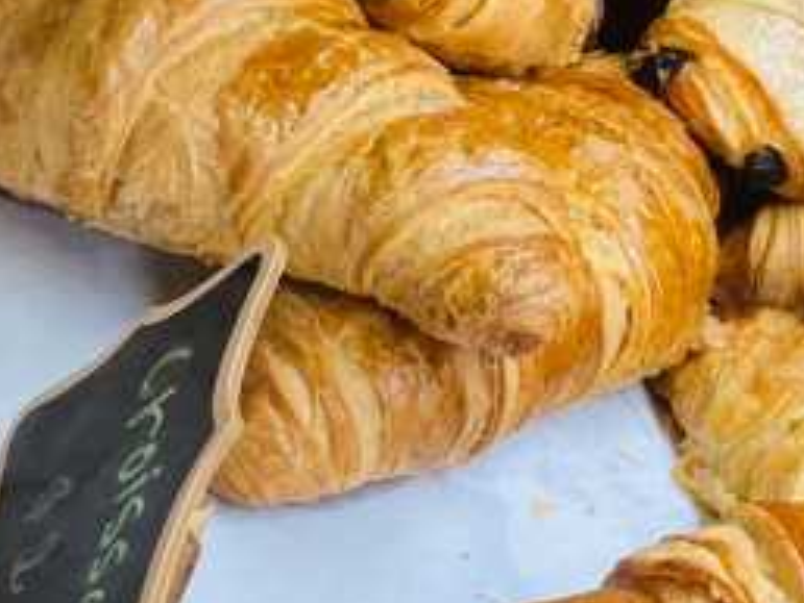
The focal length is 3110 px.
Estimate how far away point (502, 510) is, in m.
0.56
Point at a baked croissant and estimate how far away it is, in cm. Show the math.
Position in the image: (473, 398)
Edge pixels: (236, 498), (699, 154)
Size in pixels = √((699 - 236)² + (498 - 154)²) = 577 px
Real size ≈ 10.5 cm
Depth = focal length × real size / size in pixels = 3110 × 10.5 / 577 = 56.6 cm
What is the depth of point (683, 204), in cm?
61.4
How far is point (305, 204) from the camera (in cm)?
55.2
